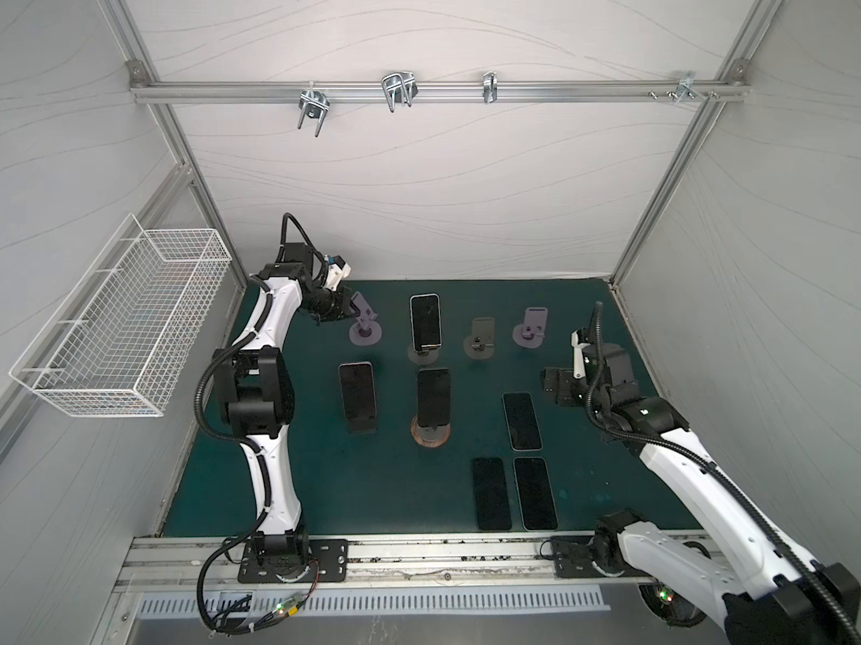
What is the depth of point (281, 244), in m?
0.81
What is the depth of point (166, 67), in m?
0.82
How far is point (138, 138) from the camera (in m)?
0.80
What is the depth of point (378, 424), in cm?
93.9
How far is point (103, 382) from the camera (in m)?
0.65
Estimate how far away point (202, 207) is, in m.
1.03
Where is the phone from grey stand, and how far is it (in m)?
(533, 482), 0.842 m
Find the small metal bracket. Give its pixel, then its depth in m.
(491, 89), 0.815 m
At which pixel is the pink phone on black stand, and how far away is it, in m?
(355, 381), 0.844 m
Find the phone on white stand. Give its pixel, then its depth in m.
(424, 308), 0.980 m
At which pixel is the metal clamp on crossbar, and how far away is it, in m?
(313, 102), 0.810 m
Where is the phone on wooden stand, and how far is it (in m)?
(433, 383), 0.825 m
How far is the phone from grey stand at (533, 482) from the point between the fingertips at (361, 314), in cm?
53.8
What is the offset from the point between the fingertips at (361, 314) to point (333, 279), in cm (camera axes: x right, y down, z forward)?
-5.3, -7.8, -6.1
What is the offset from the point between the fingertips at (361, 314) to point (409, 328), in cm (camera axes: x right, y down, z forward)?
11.5, 3.5, 3.9
